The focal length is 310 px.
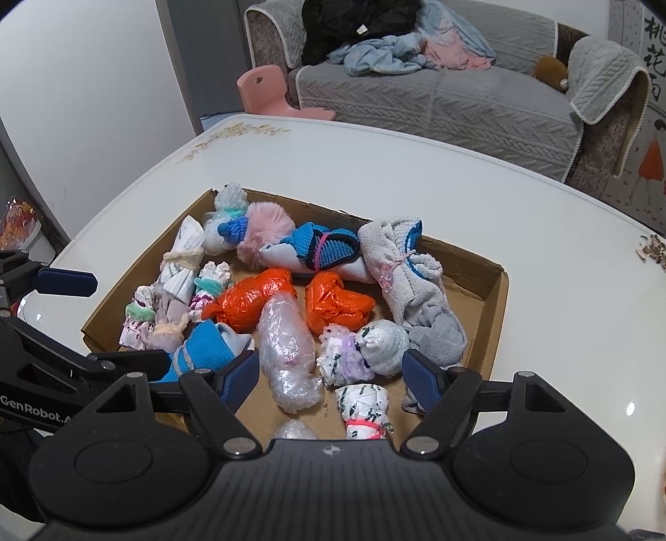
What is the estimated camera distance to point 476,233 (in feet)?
0.902

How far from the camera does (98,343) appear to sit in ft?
0.664

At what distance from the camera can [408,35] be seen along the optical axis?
0.729 m

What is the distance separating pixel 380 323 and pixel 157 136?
1173 millimetres

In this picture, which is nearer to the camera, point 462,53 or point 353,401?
point 353,401

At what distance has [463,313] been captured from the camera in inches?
8.72

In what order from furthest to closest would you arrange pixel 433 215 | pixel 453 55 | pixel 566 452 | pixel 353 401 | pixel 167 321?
pixel 453 55, pixel 433 215, pixel 167 321, pixel 353 401, pixel 566 452

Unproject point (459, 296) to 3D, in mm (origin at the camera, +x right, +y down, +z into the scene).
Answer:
(95, 4, 231)

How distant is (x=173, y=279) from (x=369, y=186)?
8.88 inches

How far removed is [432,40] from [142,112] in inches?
40.92

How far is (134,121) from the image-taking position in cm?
78.8

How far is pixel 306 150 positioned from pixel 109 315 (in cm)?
32.0

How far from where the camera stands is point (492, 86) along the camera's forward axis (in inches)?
28.07

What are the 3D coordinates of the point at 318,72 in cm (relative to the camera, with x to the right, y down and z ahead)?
(-7.1, -73.8, 85.3)

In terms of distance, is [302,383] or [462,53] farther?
[462,53]

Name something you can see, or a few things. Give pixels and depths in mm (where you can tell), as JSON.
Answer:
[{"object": "white table", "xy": [541, 233], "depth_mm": 267}, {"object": "pink band", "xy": [364, 423]}, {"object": "shallow cardboard box", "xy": [493, 291], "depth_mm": 202}]

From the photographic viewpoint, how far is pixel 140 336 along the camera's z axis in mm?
212

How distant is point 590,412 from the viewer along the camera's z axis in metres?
0.160
